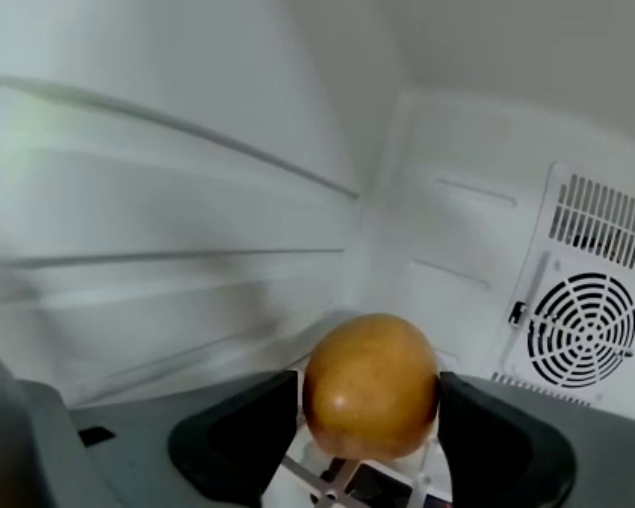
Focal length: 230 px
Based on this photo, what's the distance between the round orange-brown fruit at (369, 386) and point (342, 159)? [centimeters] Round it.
Around 12 centimetres
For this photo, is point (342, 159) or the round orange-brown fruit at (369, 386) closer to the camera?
The round orange-brown fruit at (369, 386)
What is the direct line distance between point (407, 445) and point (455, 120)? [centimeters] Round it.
Around 20 centimetres
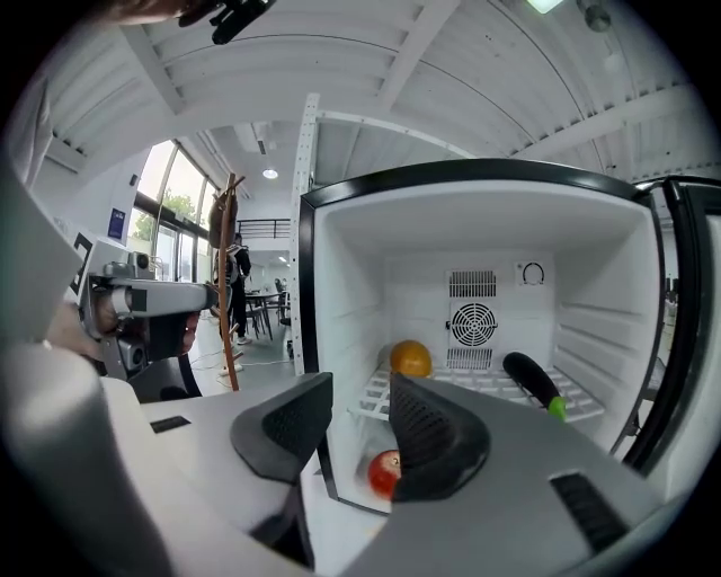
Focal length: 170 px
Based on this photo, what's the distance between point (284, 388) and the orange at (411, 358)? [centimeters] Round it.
Around 22 centimetres
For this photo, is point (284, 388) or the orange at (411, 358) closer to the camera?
Point (284, 388)
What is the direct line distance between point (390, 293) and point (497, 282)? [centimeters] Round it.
Around 21 centimetres
